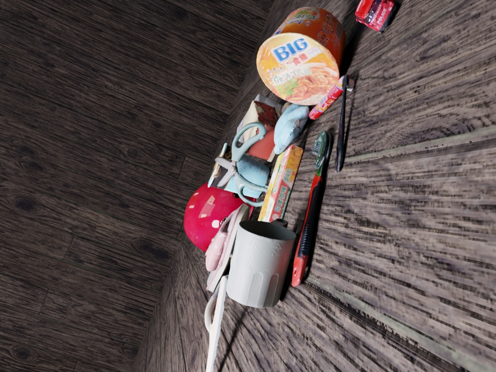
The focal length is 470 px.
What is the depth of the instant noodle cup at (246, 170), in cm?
110.5
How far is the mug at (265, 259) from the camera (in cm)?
69.6
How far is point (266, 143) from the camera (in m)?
1.048
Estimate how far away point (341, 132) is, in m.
0.687
